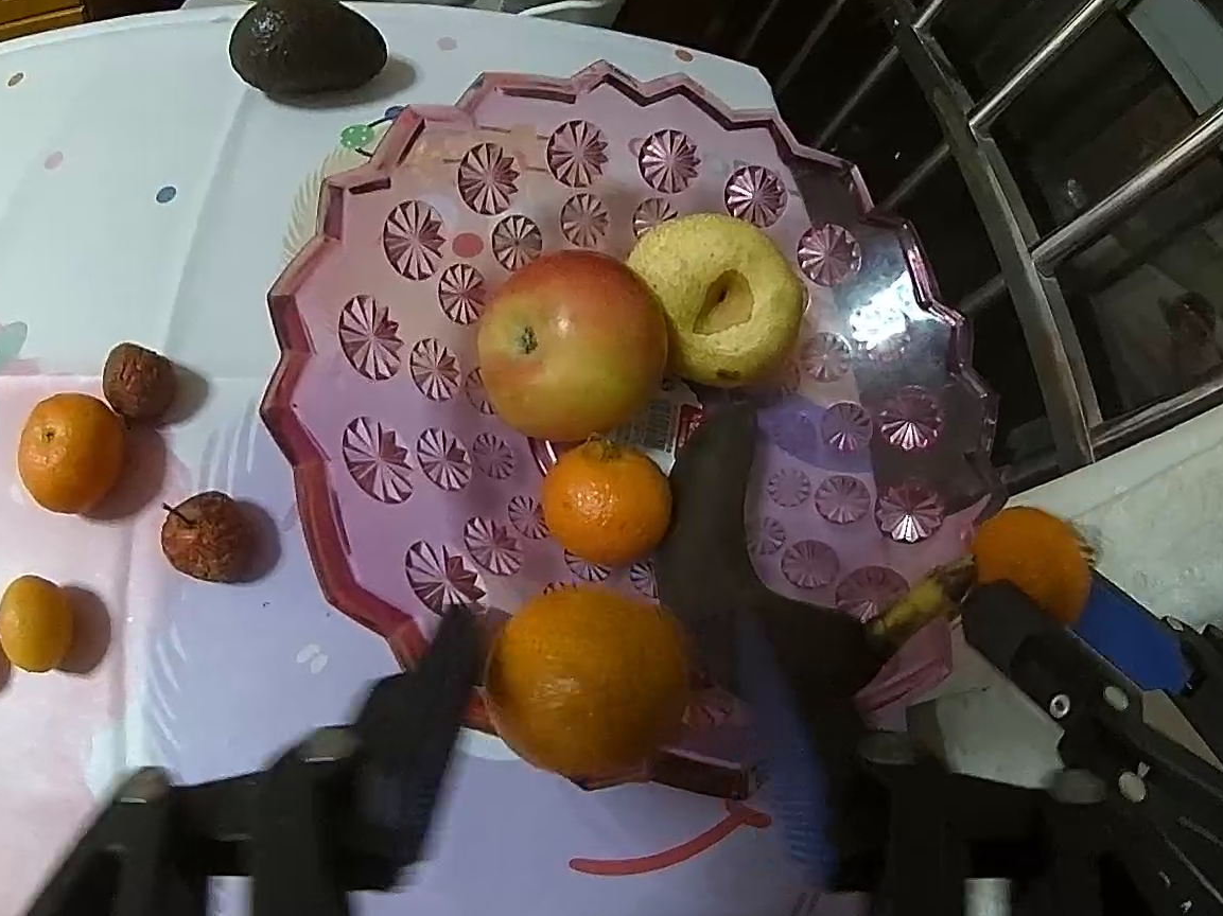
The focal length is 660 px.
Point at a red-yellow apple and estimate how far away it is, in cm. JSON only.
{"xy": [572, 339], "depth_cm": 20.9}
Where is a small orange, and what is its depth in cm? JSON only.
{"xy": [607, 492], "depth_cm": 21.5}
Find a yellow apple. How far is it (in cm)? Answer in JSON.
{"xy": [731, 296], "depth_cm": 23.9}
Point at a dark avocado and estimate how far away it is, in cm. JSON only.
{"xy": [300, 48], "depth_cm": 24.4}
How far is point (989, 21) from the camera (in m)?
0.331
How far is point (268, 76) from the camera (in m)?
0.251
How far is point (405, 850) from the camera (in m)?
0.062
